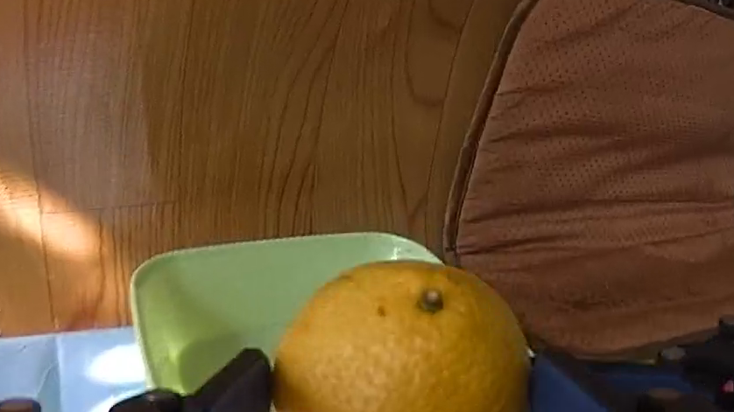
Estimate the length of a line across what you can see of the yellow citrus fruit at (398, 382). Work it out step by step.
True size ≈ 5.5 cm
Opposite edges: (274, 382), (526, 382)
Apparent size = 526 - 274 = 252 px
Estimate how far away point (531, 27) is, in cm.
42.8
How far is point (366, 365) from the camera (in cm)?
12.8
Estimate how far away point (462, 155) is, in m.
0.468
